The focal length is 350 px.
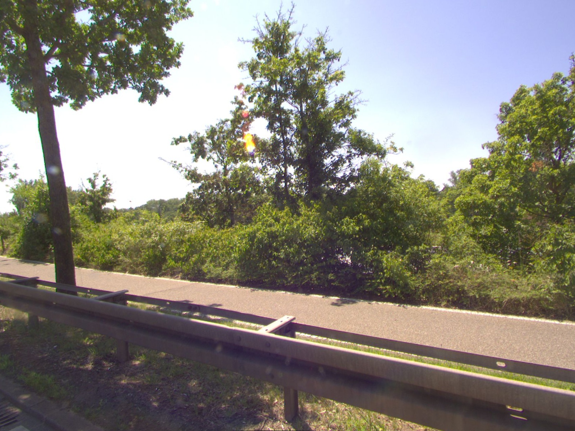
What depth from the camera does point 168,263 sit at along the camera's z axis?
8702 millimetres

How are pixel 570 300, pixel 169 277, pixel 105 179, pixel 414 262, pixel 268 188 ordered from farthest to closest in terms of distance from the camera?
pixel 105 179 > pixel 268 188 > pixel 169 277 > pixel 414 262 > pixel 570 300

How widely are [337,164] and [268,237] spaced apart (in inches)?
128

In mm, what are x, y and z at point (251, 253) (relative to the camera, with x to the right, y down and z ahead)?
(-763, 759, 7309)

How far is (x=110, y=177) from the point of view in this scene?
20492mm

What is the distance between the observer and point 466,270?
5.41 m

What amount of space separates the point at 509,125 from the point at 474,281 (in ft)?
16.2

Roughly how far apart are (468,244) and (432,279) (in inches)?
36.6

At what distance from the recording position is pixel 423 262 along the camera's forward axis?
19.6 ft

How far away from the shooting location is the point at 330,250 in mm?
6695

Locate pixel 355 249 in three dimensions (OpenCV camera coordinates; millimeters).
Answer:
(1222, 601, 6450)

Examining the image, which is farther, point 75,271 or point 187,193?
point 187,193

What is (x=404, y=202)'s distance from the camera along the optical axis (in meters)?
6.67

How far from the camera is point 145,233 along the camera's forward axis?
9536 mm

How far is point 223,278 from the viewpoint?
748 cm

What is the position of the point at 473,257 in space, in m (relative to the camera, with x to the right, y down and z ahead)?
(2.90, 0.63, 5.65)

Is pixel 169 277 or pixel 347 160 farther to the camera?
pixel 347 160

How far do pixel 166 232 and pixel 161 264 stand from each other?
101 centimetres

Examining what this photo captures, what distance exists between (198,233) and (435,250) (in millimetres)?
5117

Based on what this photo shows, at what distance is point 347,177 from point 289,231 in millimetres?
3106

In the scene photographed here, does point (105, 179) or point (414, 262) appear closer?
point (414, 262)

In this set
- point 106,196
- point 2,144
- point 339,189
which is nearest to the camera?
point 339,189

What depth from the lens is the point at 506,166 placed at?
699cm
